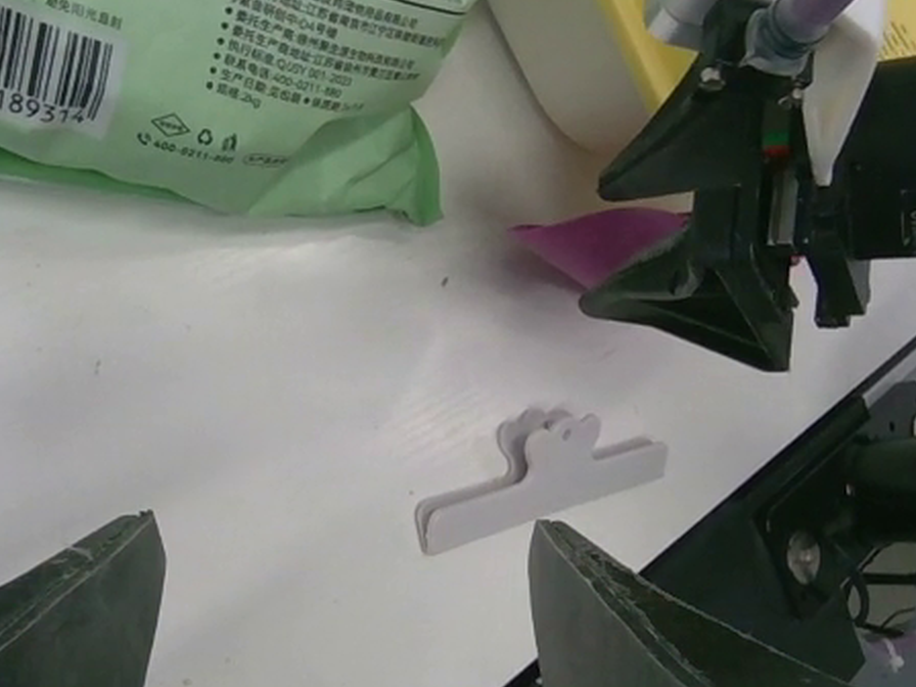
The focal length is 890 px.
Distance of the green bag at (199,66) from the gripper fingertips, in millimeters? 171 millimeters
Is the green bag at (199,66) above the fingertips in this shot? yes
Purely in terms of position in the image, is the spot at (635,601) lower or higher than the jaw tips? lower
